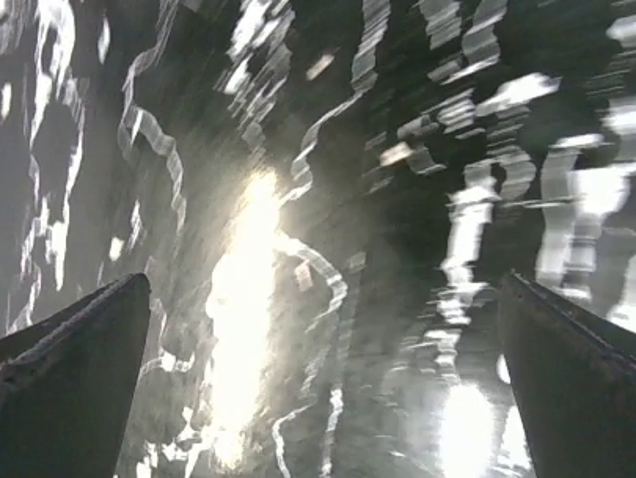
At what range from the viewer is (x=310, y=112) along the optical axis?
0.837 feet

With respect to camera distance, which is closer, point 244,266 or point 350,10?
point 350,10

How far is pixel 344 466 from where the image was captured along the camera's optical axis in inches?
10.63

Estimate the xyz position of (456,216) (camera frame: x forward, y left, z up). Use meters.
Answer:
(0.246, -0.055, 0.009)

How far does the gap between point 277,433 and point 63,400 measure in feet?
0.599

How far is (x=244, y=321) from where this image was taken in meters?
0.273

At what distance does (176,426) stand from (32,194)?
0.129 m

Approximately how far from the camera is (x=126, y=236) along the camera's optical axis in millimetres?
282

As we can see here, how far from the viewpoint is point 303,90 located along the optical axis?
0.255 metres

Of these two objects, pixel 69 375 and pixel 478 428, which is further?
pixel 478 428

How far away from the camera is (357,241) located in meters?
0.257

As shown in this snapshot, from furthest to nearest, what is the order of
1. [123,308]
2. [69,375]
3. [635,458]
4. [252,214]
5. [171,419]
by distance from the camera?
1. [171,419]
2. [252,214]
3. [123,308]
4. [69,375]
5. [635,458]

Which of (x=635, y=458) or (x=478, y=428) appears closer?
(x=635, y=458)

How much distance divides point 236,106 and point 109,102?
0.061 meters

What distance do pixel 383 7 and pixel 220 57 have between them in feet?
0.238

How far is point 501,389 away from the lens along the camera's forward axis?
0.250m

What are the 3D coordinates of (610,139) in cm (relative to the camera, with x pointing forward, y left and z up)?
(22.9, -11.1, 3.8)

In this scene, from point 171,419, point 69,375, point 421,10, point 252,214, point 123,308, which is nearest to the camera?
point 69,375

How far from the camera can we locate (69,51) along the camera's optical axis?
0.913 ft

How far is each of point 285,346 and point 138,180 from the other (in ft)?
0.325

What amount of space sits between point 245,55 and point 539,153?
0.417 ft

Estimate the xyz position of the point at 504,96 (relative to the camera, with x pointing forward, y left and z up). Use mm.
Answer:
(236, -73, 55)

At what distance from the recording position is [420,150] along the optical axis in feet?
0.808
